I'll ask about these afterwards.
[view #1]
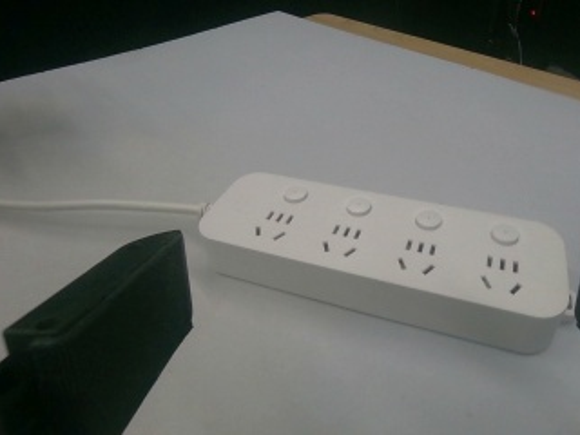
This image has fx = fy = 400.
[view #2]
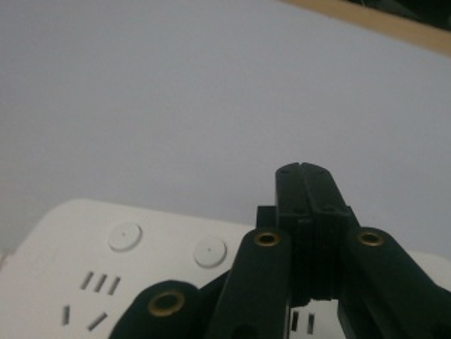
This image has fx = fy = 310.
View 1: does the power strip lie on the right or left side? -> Right.
